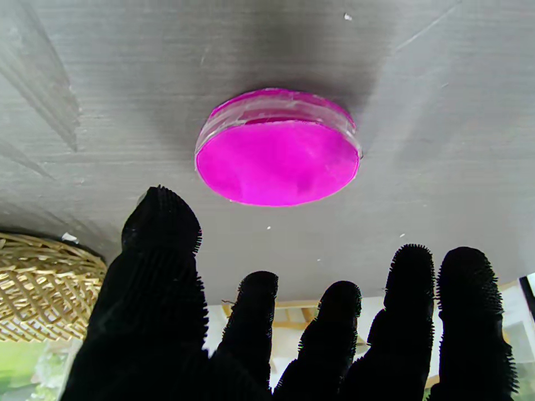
The z-distance from the camera to the pink dish is one hundred fifty-six millimetres.
The real width of the pink dish is roughly eighty-four millimetres.
The basket at column 24, row 277 lies at a distance from the pink dish at column 277, row 152 of about two hundred forty-six millimetres.
